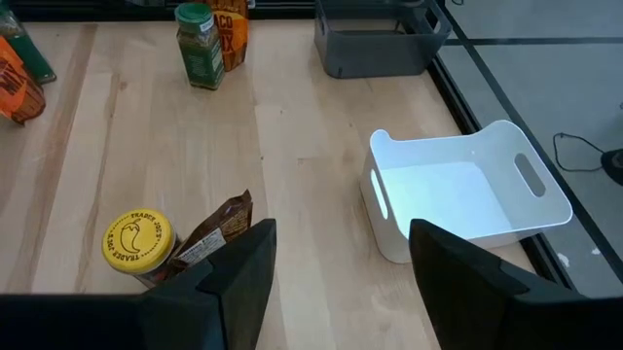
The gap from the gripper tips to the yellow-lidded jar @ [137, 244] is around 186mm.
